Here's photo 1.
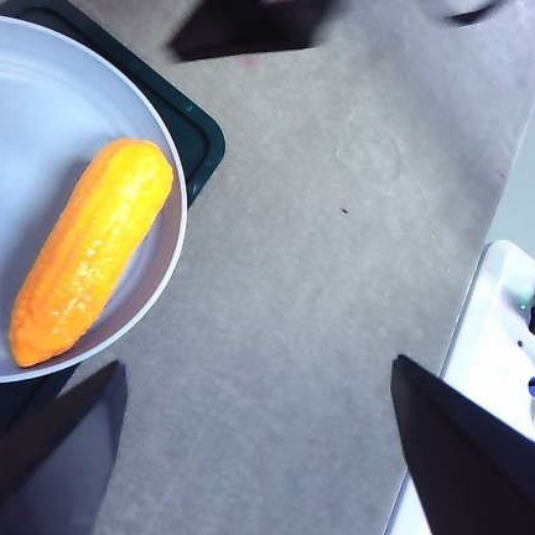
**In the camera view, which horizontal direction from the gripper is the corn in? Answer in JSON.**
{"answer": "left"}

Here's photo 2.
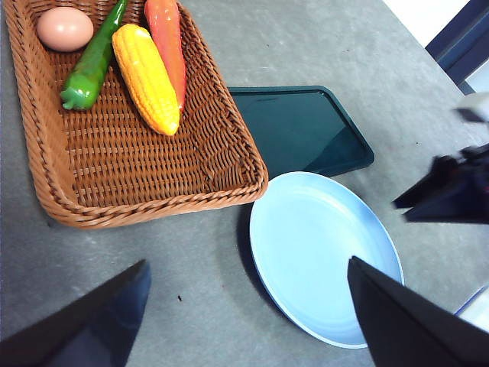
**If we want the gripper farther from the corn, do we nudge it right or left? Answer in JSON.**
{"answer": "right"}

